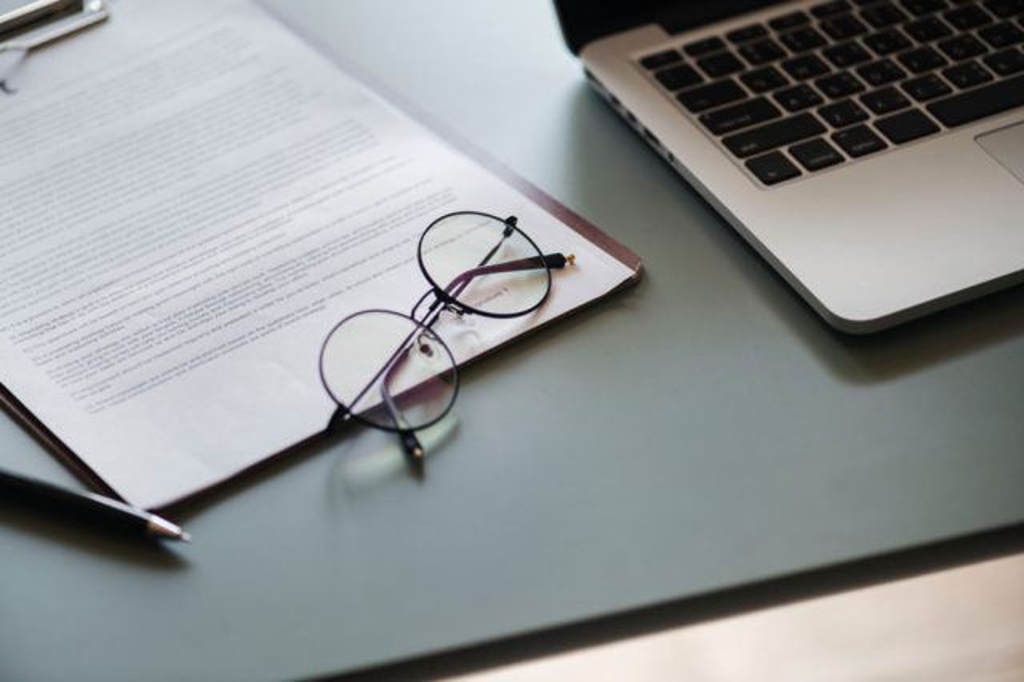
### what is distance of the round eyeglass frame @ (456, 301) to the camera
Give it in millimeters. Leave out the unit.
615

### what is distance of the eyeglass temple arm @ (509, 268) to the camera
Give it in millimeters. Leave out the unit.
629

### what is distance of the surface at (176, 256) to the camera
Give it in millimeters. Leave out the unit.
636

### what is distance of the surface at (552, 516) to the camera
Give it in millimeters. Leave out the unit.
557

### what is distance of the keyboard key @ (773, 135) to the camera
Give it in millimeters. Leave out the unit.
655

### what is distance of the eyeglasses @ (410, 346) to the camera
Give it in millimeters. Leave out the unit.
602

